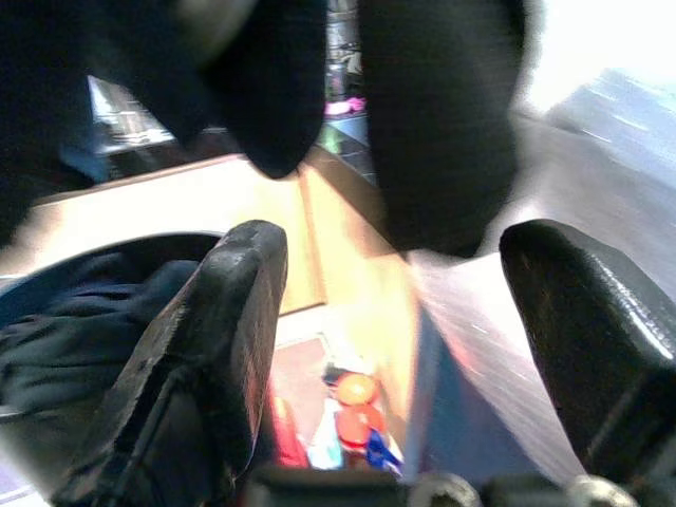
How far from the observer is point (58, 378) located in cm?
27.3

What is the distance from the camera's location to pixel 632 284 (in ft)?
0.217

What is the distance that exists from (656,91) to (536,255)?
2.83 inches

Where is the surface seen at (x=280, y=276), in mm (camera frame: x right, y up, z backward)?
(-12, -6, -90)

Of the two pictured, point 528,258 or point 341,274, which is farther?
point 341,274

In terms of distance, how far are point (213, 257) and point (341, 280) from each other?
2.853ft

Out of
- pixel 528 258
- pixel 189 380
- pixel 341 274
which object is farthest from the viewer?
pixel 341 274

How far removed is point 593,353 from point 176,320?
0.064 meters

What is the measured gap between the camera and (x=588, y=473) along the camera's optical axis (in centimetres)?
6.7

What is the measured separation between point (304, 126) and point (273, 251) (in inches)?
7.55

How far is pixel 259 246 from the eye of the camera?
7.9 centimetres

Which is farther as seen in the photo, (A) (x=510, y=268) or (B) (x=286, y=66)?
(B) (x=286, y=66)

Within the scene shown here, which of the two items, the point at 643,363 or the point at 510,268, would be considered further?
the point at 510,268

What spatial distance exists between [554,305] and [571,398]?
0.053ft

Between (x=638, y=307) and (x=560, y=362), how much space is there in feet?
0.060

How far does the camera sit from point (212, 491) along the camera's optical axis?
63 mm

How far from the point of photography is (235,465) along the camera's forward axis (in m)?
0.066

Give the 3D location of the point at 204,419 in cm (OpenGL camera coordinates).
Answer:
(-1.9, -2.4, -6.1)

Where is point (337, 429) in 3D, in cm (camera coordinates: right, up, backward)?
(-0.3, -36.2, -85.3)

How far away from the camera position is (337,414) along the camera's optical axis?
2.862 ft

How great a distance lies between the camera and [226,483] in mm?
67

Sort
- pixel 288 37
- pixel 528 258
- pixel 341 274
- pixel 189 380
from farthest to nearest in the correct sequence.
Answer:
pixel 341 274 → pixel 288 37 → pixel 528 258 → pixel 189 380

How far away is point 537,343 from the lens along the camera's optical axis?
0.084 m
